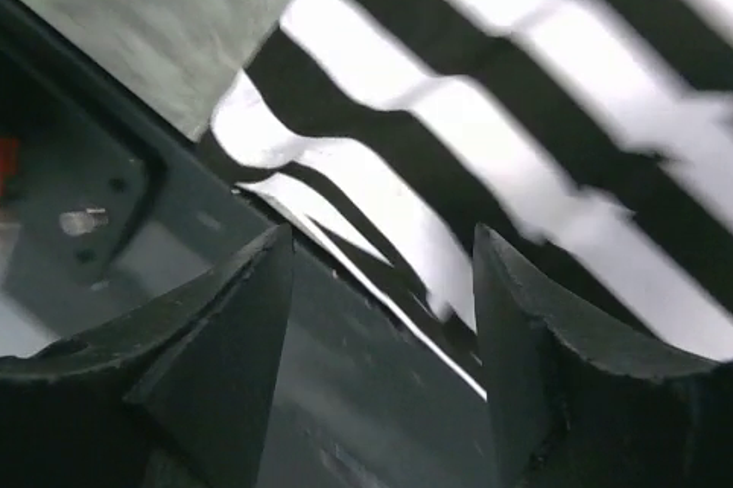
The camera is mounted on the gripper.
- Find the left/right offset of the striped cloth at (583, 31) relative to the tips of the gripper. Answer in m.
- 0.055 m right
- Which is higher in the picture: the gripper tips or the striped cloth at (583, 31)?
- the striped cloth at (583, 31)
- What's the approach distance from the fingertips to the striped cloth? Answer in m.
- 0.054 m
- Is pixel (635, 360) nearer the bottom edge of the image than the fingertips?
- yes
